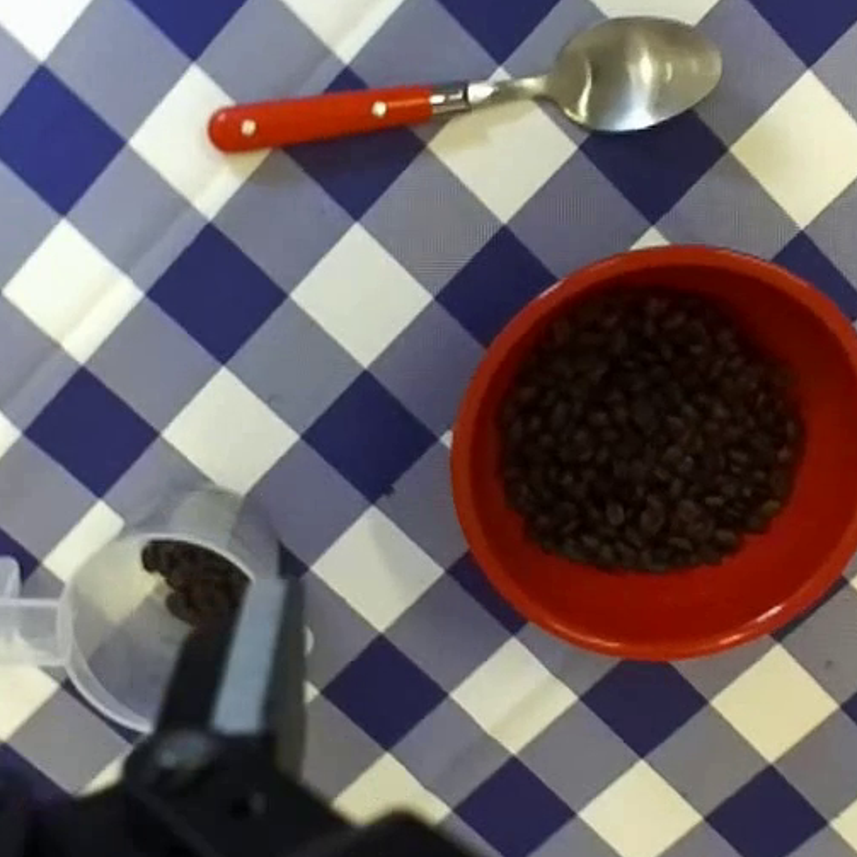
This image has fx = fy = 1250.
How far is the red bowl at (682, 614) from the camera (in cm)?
48.1
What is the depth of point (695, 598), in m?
0.516
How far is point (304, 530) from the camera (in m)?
0.543
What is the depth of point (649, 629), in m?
0.508
